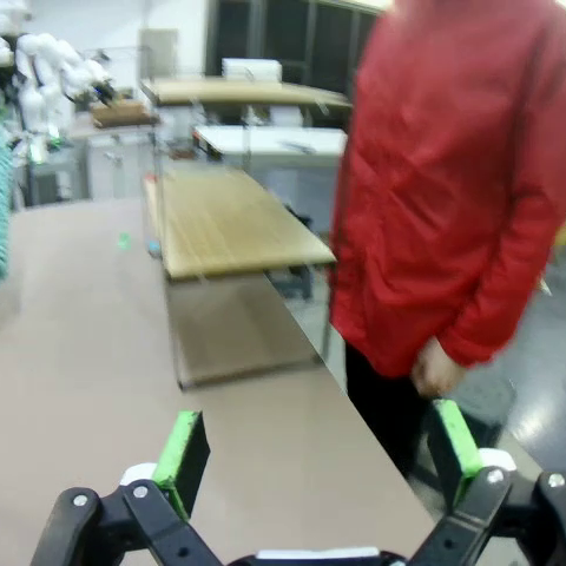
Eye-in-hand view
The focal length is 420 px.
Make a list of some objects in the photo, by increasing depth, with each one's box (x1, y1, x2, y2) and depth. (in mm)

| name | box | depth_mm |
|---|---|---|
| white table | [195, 125, 347, 167] | 1855 |
| brown cardboard box | [90, 100, 159, 129] | 2223 |

